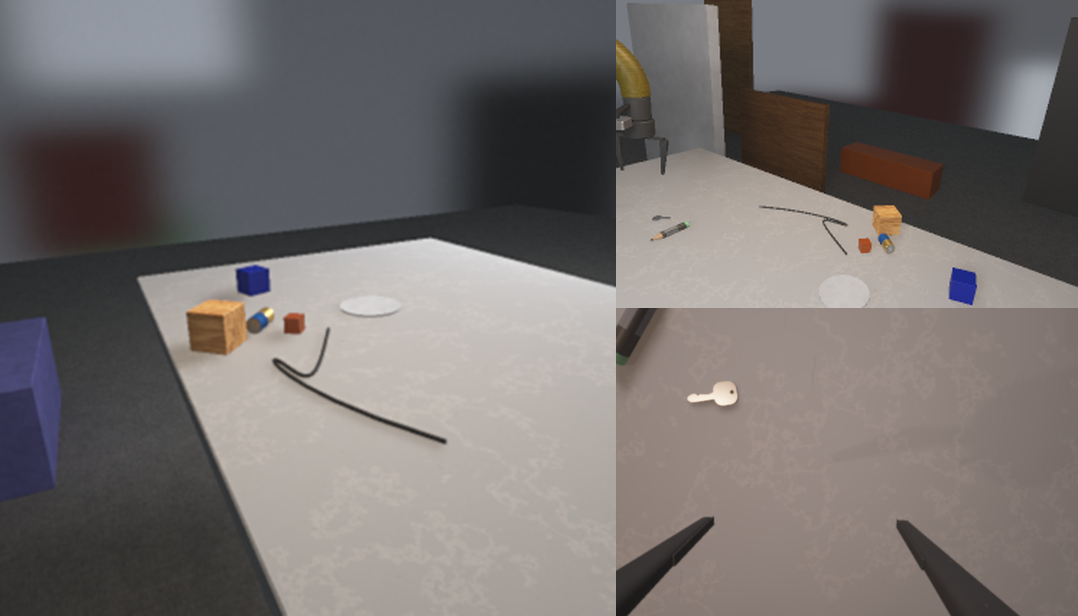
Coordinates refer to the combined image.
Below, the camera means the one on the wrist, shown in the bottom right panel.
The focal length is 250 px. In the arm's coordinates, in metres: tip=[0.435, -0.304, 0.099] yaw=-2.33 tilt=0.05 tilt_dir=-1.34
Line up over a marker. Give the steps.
Marker: at (636, 318)
Where the gripper would land: (809, 482)
Offset right in the picture ≈ -0.145 m
Offset up in the picture ≈ 0.140 m
Picture right, in the arm's axes = (cos(yaw), sin(yaw)) = (cos(-2.33), sin(-2.33)) = (-0.688, -0.725)
Picture up, in the arm's axes = (-sin(yaw), cos(yaw)) = (0.725, -0.688)
Move = offset right · picture right + offset up · picture up = -0.145 · (-0.688, -0.725) + 0.140 · (0.725, -0.688) = (0.201, 0.009) m
New position = tip + move = (0.435, -0.304) + (0.201, 0.009) = (0.636, -0.295) m
Distance to move = √(0.201² + 0.009²) = 0.201 m
Lined up already (within 0.02 m)? 0.201 ≥ 0.02, so no
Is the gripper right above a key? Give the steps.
Key: at (718, 394)
Where the gripper would land: (809, 482)
Offset right in the picture ≈ -0.082 m
Offset up in the picture ≈ 0.081 m
Picture right, in the arm's axes = (cos(yaw), sin(yaw)) = (cos(-2.33), sin(-2.33)) = (-0.688, -0.725)
Picture up, in the arm's axes = (-sin(yaw), cos(yaw)) = (0.725, -0.688)
Move = offset right · picture right + offset up · picture up = -0.082 · (-0.688, -0.725) + 0.081 · (0.725, -0.688) = (0.115, 0.004) m
New position = tip + move = (0.435, -0.304) + (0.115, 0.004) = (0.550, -0.300) m
Distance to move = √(0.115² + 0.004²) = 0.115 m
Lined up (within 0.02 m)? 0.115 ≥ 0.02, so no
